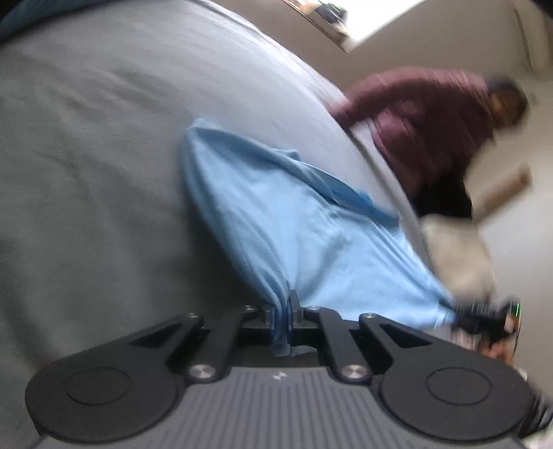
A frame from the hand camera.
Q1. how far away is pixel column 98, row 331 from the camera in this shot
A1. It's roughly 5 in from the lens.

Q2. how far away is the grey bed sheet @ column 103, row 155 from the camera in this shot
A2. It's roughly 7 in from the lens.

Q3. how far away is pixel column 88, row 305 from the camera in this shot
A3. It's roughly 5 in from the lens.

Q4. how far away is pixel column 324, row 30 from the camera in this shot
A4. It's roughly 48 in from the lens.

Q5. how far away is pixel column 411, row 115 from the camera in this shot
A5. It's roughly 32 in from the lens.

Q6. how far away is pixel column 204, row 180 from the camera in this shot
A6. It's roughly 7 in from the lens.

